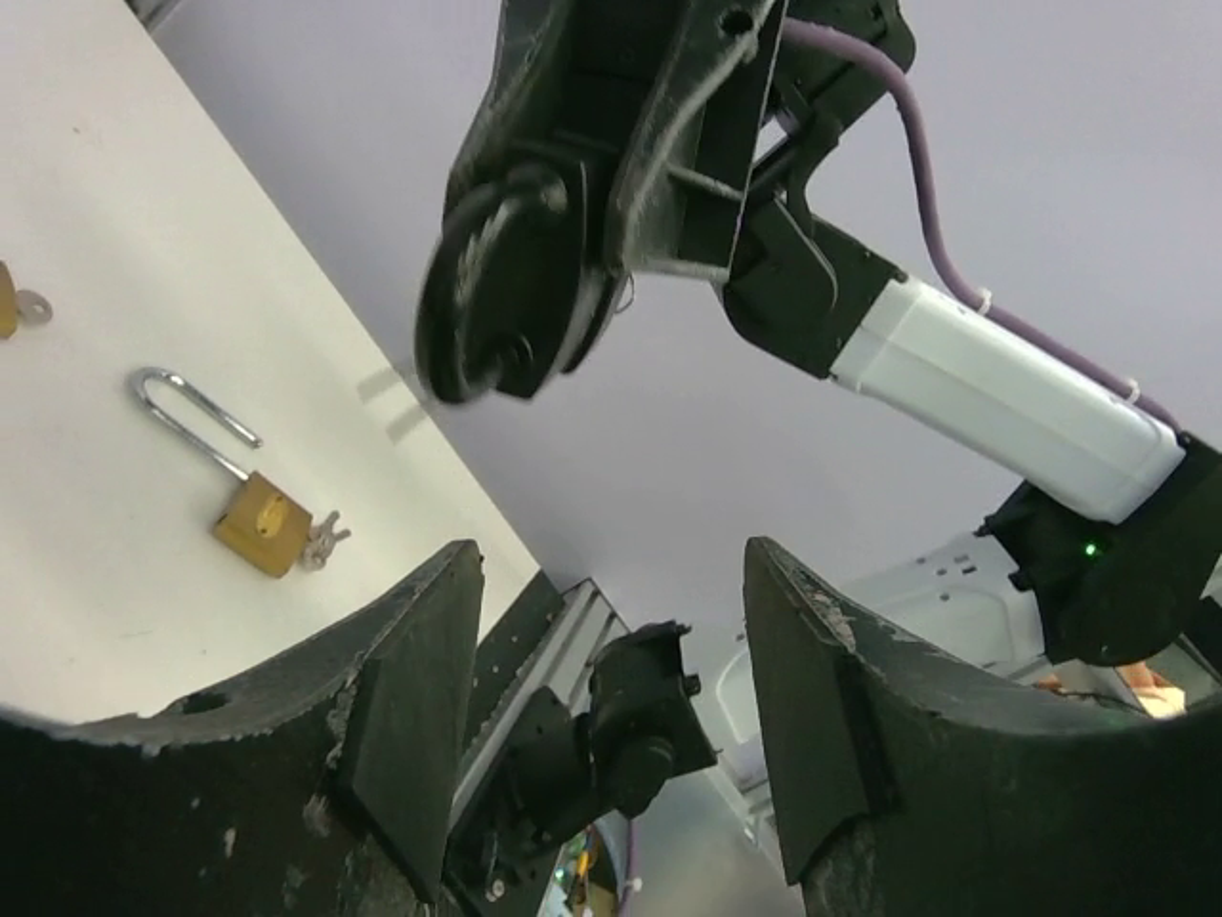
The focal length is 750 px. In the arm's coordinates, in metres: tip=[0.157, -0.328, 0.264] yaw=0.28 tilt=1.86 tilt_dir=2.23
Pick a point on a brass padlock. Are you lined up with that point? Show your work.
Brass padlock: at (264, 526)
Where the gripper would land if lowered straight down: below the image
Error right in the image: about -0.026 m
Error up in the image: about 0.240 m
Image right, in the arm's axes = (cos(yaw), sin(yaw)) = (cos(0.28), sin(0.28)) = (0.961, 0.276)
Image up, in the arm's axes = (-sin(yaw), cos(yaw)) = (-0.276, 0.961)
Move = error right * image right + error up * image up = -0.026 * (0.961, 0.276) + 0.240 * (-0.276, 0.961) = (-0.091, 0.223) m
Target = tip + move = (0.157, -0.328) + (-0.091, 0.223) = (0.066, -0.105) m
Distance to move = sqrt((-0.091)^2 + 0.223^2) = 0.241 m
Lined up (within 0.02 m)? 0.241 >= 0.02, so no
